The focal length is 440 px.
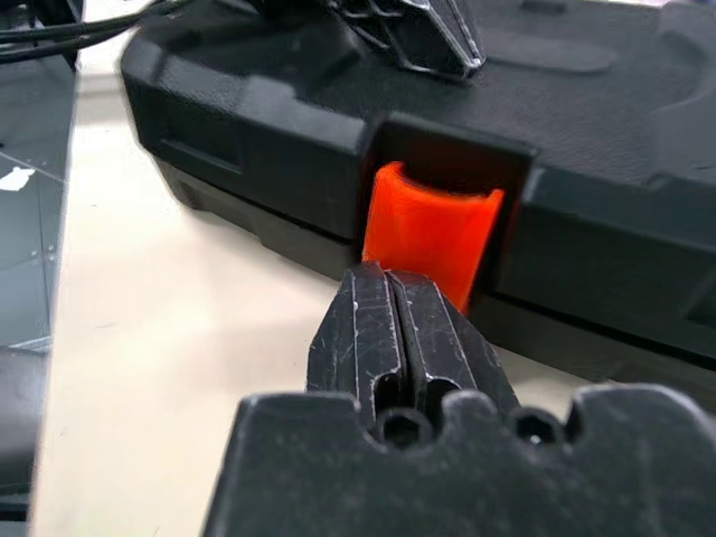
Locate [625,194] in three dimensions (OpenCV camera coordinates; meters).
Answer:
(0.053, -0.015, 0.085)

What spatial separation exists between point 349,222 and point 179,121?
5.9cm

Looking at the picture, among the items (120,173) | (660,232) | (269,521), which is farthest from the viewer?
(120,173)

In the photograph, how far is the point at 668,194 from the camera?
0.08m

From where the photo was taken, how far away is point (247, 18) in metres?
0.13

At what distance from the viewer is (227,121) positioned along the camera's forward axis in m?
0.12

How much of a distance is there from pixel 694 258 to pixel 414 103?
6.6 centimetres

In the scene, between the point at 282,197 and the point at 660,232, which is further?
the point at 282,197

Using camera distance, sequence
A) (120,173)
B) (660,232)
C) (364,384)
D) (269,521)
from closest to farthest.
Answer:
(269,521) → (364,384) → (660,232) → (120,173)

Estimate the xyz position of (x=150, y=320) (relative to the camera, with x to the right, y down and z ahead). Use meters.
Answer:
(-0.068, 0.017, 0.147)

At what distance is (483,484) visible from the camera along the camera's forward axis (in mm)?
43

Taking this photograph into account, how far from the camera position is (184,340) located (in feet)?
0.46

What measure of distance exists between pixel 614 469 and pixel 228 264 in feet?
0.46

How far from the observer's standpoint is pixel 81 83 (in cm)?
25.4

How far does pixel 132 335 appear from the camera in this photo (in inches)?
5.64

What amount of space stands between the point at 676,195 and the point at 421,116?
54 mm

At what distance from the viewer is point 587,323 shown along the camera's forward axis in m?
0.10

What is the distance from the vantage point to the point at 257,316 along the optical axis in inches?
5.73

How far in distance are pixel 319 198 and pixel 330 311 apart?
0.05m

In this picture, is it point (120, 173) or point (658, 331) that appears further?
point (120, 173)

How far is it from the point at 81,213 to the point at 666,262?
203 mm

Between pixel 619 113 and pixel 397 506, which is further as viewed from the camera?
pixel 619 113

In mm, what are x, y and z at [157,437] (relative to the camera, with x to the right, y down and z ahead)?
(-55, 47, 122)
